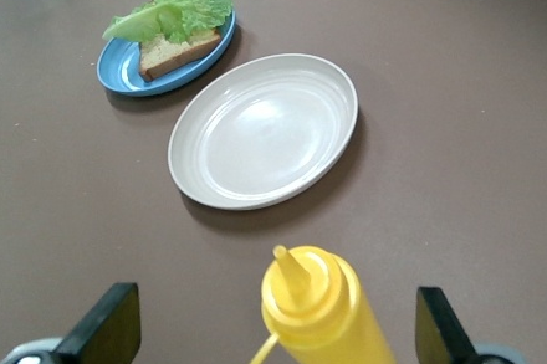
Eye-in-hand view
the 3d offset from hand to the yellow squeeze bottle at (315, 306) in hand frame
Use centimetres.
1.2 centimetres right, 2.3 centimetres down, 3.8 centimetres forward
